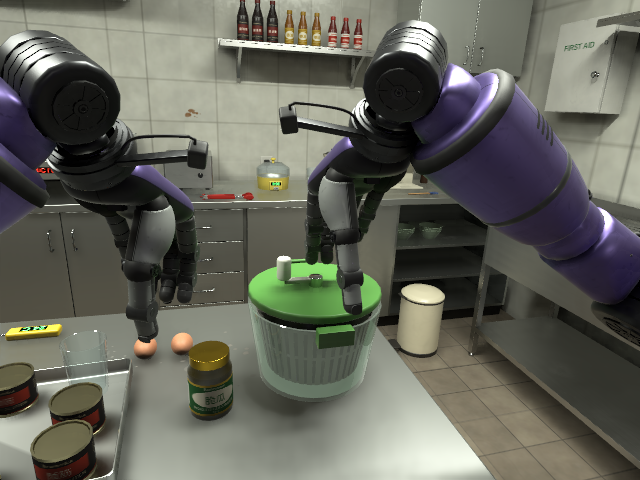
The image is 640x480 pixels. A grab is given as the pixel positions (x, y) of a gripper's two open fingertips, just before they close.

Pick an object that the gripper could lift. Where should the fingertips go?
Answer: [[180, 371], [237, 365]]

